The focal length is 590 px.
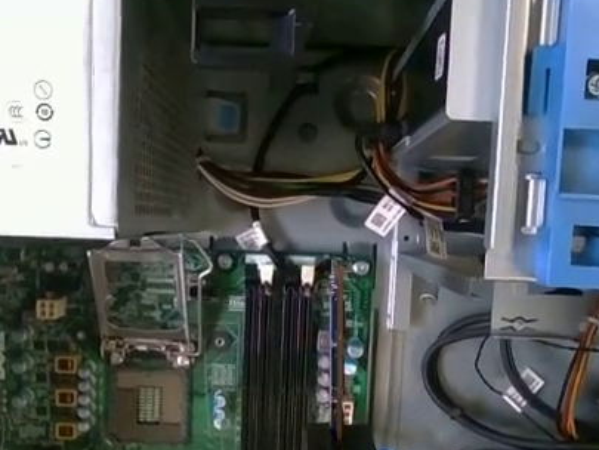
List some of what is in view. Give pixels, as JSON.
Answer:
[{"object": "ram", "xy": [339, 351]}]

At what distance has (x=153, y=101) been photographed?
0.207 m

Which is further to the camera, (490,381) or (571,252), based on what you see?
(490,381)

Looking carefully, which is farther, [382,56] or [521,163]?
[382,56]

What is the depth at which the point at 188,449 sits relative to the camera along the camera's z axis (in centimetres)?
31.1

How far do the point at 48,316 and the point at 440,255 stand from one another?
0.202 meters

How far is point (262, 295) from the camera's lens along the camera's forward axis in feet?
0.996

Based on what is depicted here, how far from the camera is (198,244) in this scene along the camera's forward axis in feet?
0.945

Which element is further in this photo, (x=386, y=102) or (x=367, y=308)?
(x=367, y=308)

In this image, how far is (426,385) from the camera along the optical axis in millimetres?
319

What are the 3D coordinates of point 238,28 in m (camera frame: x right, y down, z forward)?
(-0.017, -0.055, 0.171)

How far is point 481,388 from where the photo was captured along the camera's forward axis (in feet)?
1.068

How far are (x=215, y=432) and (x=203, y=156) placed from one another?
0.149m

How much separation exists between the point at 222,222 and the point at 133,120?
14.0 cm

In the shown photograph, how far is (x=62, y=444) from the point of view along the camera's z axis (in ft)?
1.021

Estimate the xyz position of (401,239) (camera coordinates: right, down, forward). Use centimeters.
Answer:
(5.5, 0.8, 31.5)

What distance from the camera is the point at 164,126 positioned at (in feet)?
0.742

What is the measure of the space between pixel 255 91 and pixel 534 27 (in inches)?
7.09
